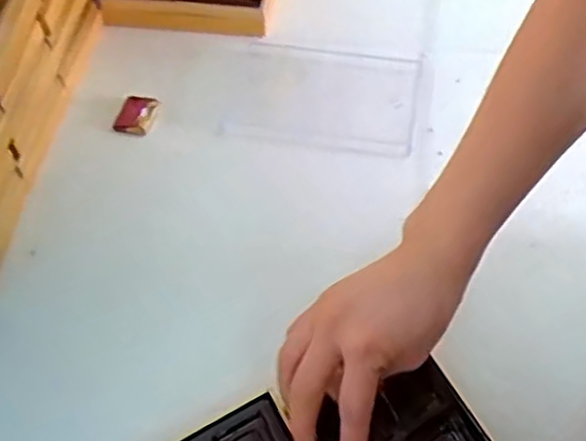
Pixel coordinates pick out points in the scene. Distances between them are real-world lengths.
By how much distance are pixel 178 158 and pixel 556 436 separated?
0.372 m

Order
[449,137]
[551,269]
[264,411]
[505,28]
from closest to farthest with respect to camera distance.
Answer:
1. [264,411]
2. [551,269]
3. [449,137]
4. [505,28]

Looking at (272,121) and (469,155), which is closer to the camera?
(469,155)

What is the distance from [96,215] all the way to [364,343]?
0.961 ft

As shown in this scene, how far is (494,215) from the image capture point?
39.5 cm

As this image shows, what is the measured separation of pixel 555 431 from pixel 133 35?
53.6cm

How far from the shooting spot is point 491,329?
0.513 metres

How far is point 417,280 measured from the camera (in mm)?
388

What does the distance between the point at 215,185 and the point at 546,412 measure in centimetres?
32.0

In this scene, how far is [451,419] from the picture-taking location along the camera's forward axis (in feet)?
1.469

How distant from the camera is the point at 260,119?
631 millimetres

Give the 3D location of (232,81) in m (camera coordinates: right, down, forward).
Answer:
(-0.058, -0.134, 0.665)

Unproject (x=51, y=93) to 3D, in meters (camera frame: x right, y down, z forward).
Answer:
(-0.218, -0.115, 0.629)

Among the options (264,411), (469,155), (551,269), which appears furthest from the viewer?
(551,269)

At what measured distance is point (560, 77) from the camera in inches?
14.44

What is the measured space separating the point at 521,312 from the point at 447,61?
0.864ft

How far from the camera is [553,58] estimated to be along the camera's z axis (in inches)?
14.58

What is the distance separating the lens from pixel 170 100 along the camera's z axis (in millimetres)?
655

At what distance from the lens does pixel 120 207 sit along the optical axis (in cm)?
58.4

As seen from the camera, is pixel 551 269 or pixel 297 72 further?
pixel 297 72

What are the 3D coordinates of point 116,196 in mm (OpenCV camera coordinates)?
(-148, -20, 584)

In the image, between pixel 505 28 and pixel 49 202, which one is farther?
pixel 505 28

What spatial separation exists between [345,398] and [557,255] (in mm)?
252
